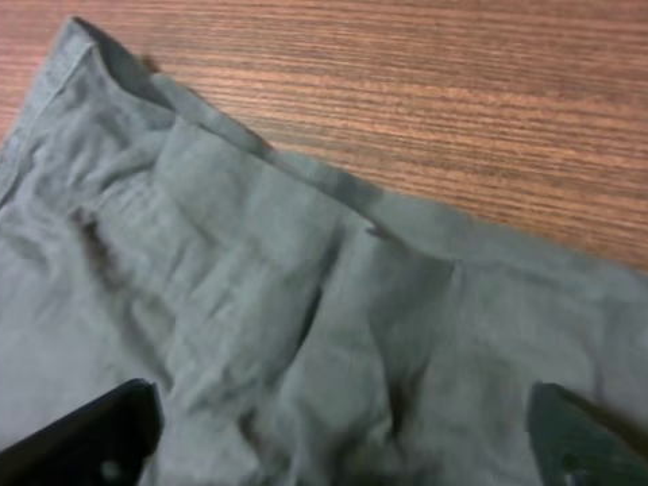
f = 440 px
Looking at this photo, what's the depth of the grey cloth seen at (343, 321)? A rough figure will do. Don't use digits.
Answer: Thirteen centimetres.
